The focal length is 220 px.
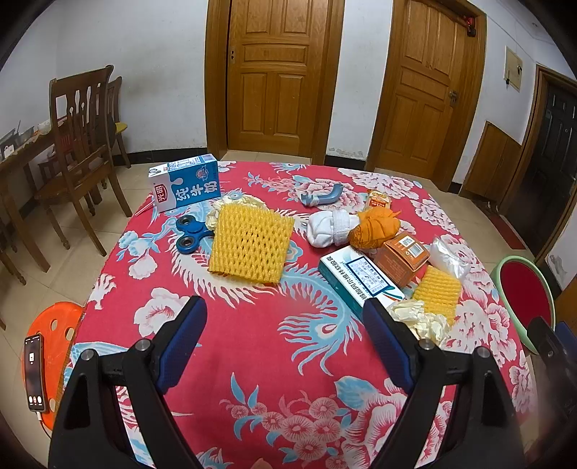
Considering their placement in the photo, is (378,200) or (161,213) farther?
(378,200)

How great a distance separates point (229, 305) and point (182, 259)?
0.086m

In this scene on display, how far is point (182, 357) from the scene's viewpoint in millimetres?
78

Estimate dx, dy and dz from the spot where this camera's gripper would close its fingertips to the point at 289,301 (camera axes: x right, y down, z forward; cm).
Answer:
(0.4, 2.6, 8.3)

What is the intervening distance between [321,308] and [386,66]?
1782 mm

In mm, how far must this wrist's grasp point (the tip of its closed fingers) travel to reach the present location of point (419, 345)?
82

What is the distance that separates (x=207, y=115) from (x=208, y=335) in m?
1.795

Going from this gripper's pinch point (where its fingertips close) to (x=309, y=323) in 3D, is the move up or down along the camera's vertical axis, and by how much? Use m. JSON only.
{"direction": "down", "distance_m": 0.044}

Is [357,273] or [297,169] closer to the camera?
[357,273]

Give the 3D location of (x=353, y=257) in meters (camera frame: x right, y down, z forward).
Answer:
(0.074, 0.020, 0.235)

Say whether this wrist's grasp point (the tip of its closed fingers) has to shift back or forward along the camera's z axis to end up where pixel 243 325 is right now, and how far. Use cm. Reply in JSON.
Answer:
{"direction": "forward", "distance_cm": 5.9}

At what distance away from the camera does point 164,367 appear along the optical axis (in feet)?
0.201

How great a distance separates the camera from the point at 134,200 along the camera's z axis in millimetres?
1318

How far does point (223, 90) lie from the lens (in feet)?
4.975

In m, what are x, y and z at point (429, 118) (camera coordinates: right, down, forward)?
(1.348, -1.125, 1.532)

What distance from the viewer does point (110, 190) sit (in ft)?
4.650

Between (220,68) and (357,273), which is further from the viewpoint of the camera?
(220,68)

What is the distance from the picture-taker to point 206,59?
116.2 cm

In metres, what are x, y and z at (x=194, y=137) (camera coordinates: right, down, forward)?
(-0.773, -0.854, 1.628)

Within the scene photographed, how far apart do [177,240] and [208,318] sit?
11.2cm

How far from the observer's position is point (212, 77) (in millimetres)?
1290

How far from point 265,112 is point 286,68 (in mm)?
447

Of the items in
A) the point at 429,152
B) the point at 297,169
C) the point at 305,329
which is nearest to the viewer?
the point at 305,329

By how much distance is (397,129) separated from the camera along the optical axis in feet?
5.436

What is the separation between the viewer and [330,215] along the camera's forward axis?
26.8 centimetres

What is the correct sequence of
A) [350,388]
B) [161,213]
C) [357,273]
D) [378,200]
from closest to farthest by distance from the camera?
[350,388] → [357,273] → [161,213] → [378,200]

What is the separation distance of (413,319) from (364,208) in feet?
0.713
